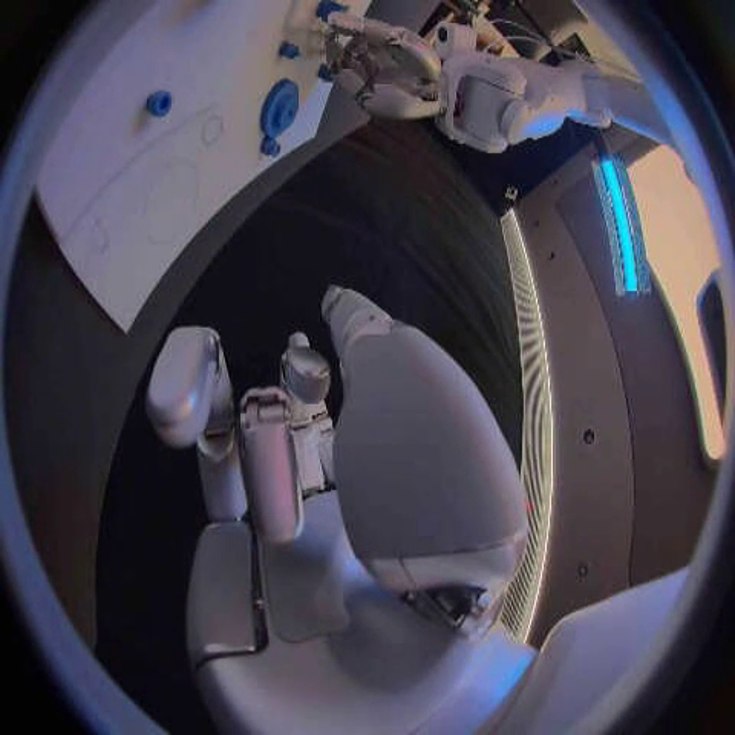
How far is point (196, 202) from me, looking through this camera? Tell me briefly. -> 0.145 meters from the camera.
